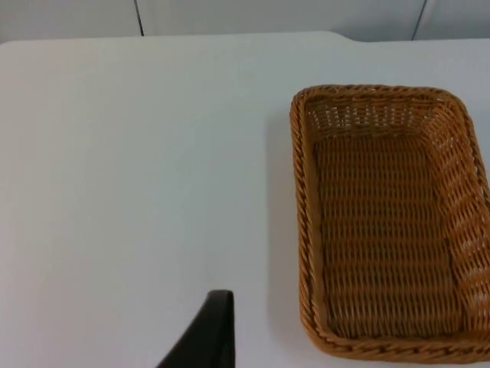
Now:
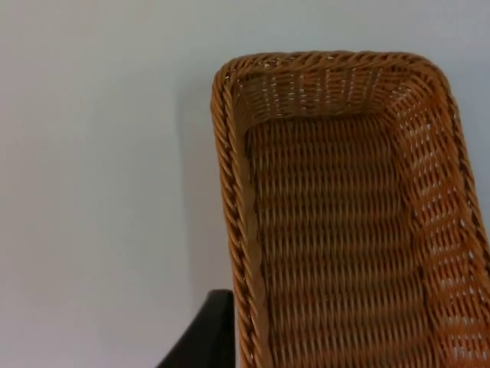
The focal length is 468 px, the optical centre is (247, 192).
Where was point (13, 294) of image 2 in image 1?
[146, 231]
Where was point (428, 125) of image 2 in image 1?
[451, 137]
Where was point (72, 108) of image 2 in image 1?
[195, 125]
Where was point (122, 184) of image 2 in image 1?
[224, 171]
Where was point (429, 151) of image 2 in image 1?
[453, 154]
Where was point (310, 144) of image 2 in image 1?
[361, 153]
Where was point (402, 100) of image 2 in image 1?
[432, 123]
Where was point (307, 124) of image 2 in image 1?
[360, 141]
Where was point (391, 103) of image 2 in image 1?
[424, 125]
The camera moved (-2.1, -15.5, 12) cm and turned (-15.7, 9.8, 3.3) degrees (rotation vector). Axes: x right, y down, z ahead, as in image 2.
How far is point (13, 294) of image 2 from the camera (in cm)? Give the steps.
Same point in image 1: (146, 231)
Lens distortion: small
Corrected for the turn = (146, 231) rotated by (15.7, -9.8, -3.3) degrees = (54, 109)
Parallax in y = 109 - 294 = -185 px
Pixels from centre = 109 - 192 = -83 px
Depth = (focal length · move down - pixels from centre · move ahead) / parallax = (468 · (-15.5) - (-83) · 12) / (-185) = (-7254 - (-996)) / (-185) = -6258 / (-185) = 33.8 cm
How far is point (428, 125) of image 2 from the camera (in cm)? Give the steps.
Same point in image 1: (451, 137)
Lens distortion: small
Corrected for the turn = (451, 137) rotated by (15.7, -9.8, -3.3) degrees = (365, -4)
Parallax in y = -4 - 125 = -129 px
Pixels from centre = -4 - 192 = -196 px
Depth = (focal length · move down - pixels from centre · move ahead) / parallax = (468 · (-15.5) - (-196) · 12) / (-129) = (-7254 - (-2352)) / (-129) = -4902 / (-129) = 38.0 cm
